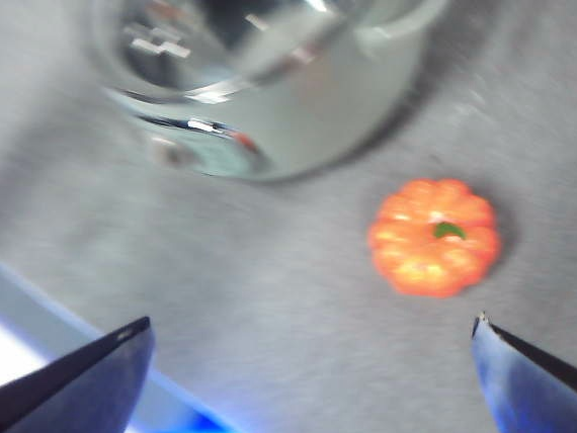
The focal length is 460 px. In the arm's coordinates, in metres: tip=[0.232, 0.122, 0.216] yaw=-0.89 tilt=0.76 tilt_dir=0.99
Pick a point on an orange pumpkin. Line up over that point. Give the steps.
Orange pumpkin: at (433, 237)
Spot straight below the gripper: (392, 375)
Offset right in the picture: about 0.036 m
Offset up in the picture: about 0.081 m
Picture right, in the arm's axes = (cos(yaw), sin(yaw)) = (cos(-0.89), sin(-0.89)) = (0.629, -0.777)
Picture up, in the arm's axes = (-sin(yaw), cos(yaw)) = (0.777, 0.629)
Move = offset right * picture right + offset up * picture up = 0.036 * (0.629, -0.777) + 0.081 * (0.777, 0.629) = (0.086, 0.023) m
Target = tip + move = (0.232, 0.122) + (0.086, 0.023) = (0.318, 0.145) m
Length of the move = sqrt(0.086^2 + 0.023^2) = 0.089 m
Lined up already (within 0.02 m)? 0.089 >= 0.02, so no
